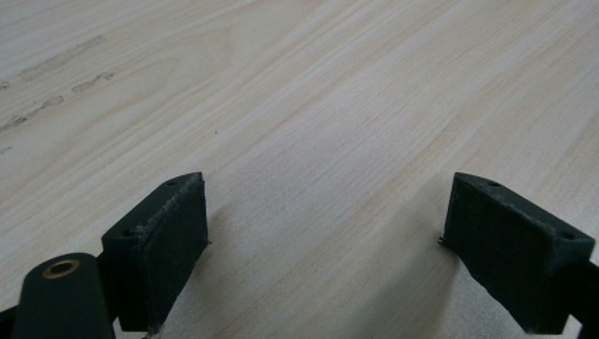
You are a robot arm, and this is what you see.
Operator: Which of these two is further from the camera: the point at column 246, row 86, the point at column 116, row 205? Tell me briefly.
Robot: Farther: the point at column 246, row 86
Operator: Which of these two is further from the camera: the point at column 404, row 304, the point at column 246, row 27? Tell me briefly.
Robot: Farther: the point at column 246, row 27
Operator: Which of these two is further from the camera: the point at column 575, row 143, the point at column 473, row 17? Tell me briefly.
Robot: Farther: the point at column 473, row 17
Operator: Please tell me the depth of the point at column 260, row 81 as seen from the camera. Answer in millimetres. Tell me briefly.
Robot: I'd say 137 mm.
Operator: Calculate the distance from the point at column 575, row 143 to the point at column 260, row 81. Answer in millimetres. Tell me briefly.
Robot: The distance is about 133 mm.
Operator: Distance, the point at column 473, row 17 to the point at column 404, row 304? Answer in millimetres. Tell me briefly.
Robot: Around 149 mm.
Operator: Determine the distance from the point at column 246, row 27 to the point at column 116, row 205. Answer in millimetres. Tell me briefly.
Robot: 104 mm
